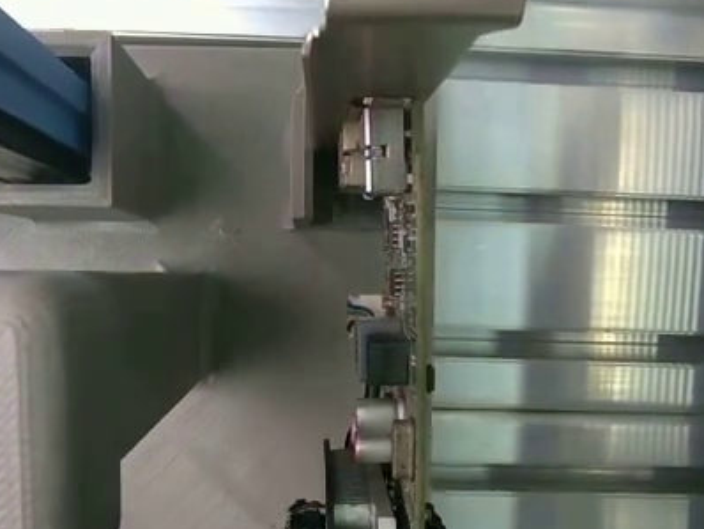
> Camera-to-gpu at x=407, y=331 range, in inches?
4.7 in
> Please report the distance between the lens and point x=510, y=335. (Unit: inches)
8.0 in
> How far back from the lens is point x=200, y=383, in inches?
7.6 in
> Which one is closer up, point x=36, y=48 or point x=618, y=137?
Point x=36, y=48
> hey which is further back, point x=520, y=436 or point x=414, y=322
Point x=520, y=436
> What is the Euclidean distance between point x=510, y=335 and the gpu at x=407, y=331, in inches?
3.6 in
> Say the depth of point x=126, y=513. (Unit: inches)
7.5 in
